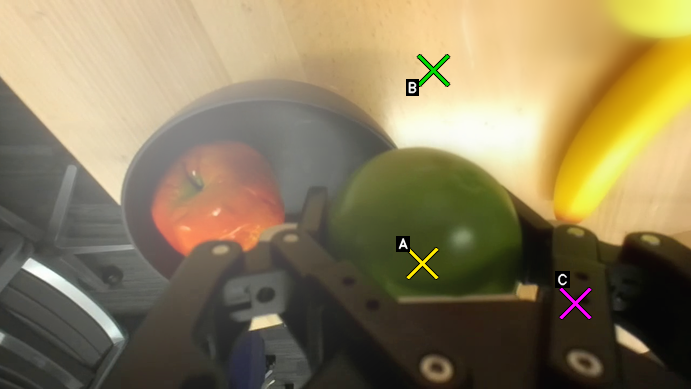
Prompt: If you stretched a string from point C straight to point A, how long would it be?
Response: ~4.5 centimeters

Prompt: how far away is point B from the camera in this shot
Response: ~24.5 centimeters

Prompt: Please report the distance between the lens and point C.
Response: ~8.2 centimeters

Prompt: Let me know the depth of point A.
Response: ~11.9 centimeters

